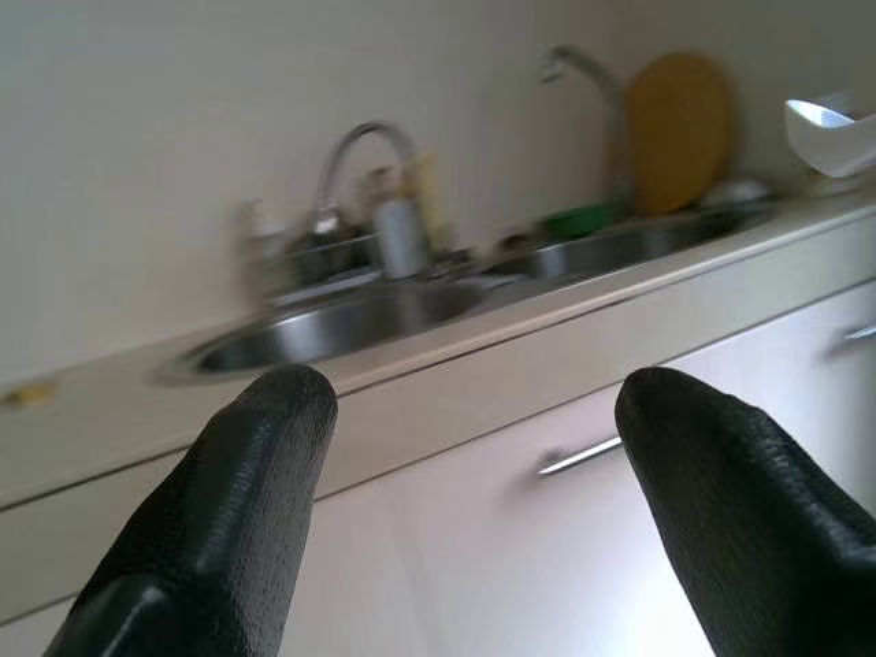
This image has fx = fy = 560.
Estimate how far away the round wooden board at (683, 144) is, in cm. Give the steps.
True size ≈ 27.1 cm
Edges: (675, 52), (689, 203)
Apparent size = √((689 - 675)² + (203 - 52)²) = 152 px
Distance = focal length · true size / apparent size = 560 · 27.1 / 152 = 99.8 cm
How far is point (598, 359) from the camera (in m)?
0.497
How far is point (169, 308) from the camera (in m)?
0.883
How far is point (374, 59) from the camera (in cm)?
93.8
